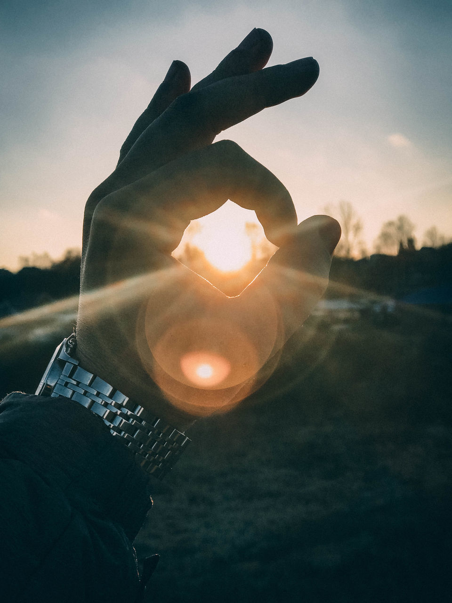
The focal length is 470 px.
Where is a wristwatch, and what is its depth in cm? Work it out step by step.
Pixel: (113, 411)
Edges: (51, 360), (176, 460)
Apparent size = √((176 - 51)² + (460 - 360)²) = 160 px
Real size ≈ 6.3 cm
Distance = focal length × real size / apparent size = 470 × 6.3 / 160 = 18.5 cm
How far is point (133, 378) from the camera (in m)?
0.185
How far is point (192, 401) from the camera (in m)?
0.184
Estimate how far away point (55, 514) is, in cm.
15.2
